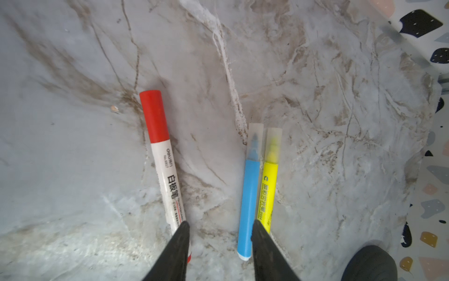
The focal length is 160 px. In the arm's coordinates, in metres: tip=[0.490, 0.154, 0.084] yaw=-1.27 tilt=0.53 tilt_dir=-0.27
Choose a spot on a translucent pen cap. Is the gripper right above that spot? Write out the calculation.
Translucent pen cap: pixel (256, 127)
Where the gripper would land: (202, 193)
Offset right in the picture: about 0.052 m
Offset up in the picture: about 0.061 m
Picture right, in the arm's axes = (cos(yaw), sin(yaw)) = (cos(-1.27), sin(-1.27)) = (0.296, -0.955)
Picture up, in the arm's axes = (-sin(yaw), cos(yaw)) = (0.955, 0.296)
Move = offset right * picture right + offset up * picture up = 0.052 * (0.296, -0.955) + 0.061 * (0.955, 0.296) = (0.074, -0.032) m
New position = tip + move = (0.490, 0.154) + (0.074, -0.032) = (0.564, 0.122) m
Distance to move = sqrt(0.074^2 + (-0.032)^2) = 0.081 m
Lined up (within 0.02 m)? 0.081 >= 0.02, so no
